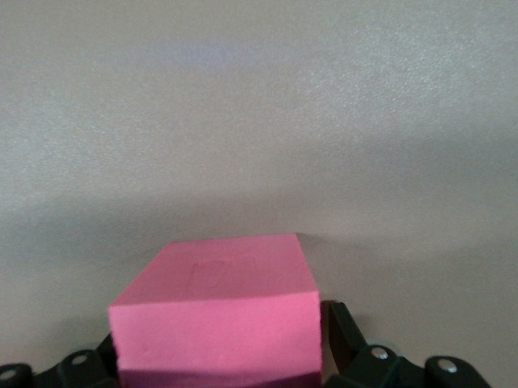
Question: How far away from the fingertips is the pink block? In centimetres, please.
Answer: 7.6

